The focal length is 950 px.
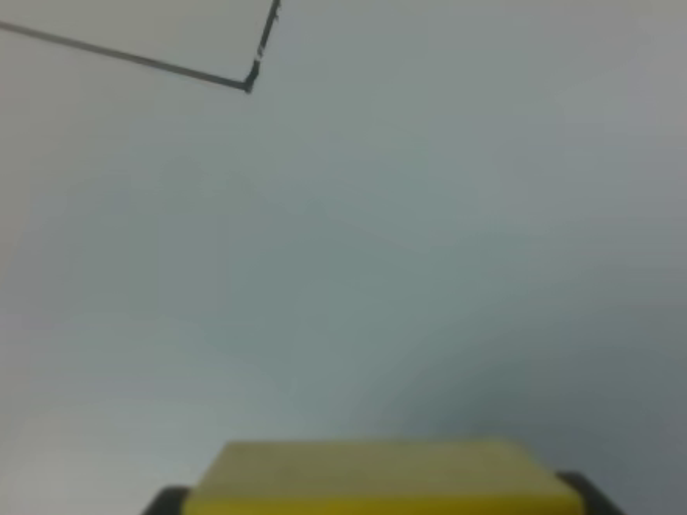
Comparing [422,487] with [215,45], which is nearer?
[422,487]

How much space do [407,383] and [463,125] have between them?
0.084m

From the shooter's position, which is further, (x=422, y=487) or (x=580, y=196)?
(x=580, y=196)

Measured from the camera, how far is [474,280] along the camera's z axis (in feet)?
0.954

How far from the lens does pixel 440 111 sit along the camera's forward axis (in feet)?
0.992

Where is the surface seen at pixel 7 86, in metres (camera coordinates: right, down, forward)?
(-0.107, -0.054, 0.304)

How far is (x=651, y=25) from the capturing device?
30.8cm

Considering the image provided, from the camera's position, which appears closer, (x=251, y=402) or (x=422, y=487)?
(x=422, y=487)

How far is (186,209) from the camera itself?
296mm

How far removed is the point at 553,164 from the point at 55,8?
0.167 m

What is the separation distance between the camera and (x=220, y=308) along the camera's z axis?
28.9cm

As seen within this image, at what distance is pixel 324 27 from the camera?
0.308 meters

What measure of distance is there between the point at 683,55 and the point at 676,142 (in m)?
0.029

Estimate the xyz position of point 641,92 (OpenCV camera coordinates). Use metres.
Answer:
(0.093, -0.052, 0.303)

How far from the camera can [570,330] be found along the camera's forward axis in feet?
0.943

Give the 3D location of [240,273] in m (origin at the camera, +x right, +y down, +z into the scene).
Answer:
(-0.032, 0.005, 0.292)

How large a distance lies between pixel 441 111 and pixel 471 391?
8.9 cm

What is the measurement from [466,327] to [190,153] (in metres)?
0.102

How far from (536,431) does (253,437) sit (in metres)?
0.084

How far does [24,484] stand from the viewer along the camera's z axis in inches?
10.97

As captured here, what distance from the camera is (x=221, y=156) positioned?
11.78 inches
